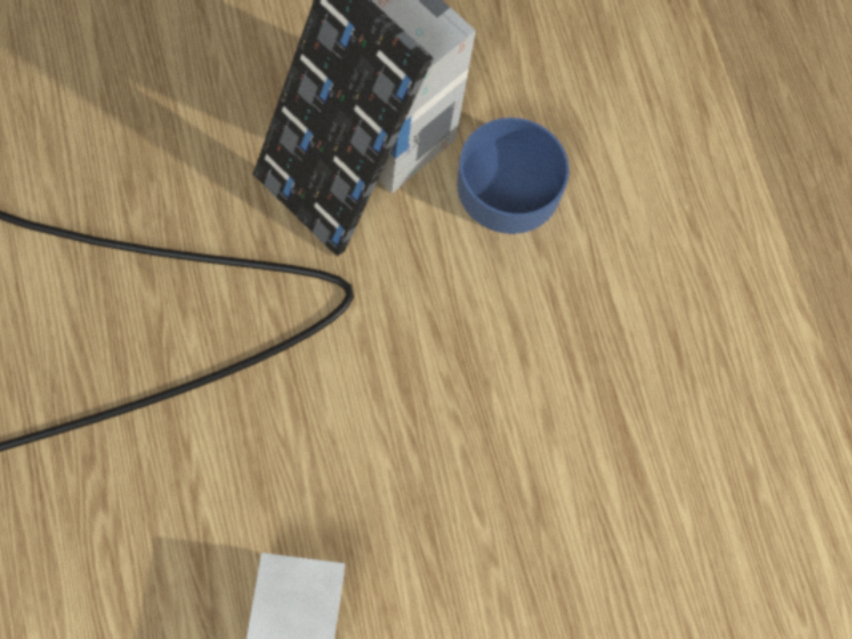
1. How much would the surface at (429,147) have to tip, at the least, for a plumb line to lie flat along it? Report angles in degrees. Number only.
0
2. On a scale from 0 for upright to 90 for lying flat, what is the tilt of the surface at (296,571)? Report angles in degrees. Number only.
90
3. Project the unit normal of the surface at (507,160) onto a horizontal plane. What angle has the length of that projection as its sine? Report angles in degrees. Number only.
0
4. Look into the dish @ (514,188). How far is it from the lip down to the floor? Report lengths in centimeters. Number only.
3
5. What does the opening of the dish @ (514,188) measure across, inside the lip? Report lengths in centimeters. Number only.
8
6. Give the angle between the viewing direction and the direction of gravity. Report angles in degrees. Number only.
21
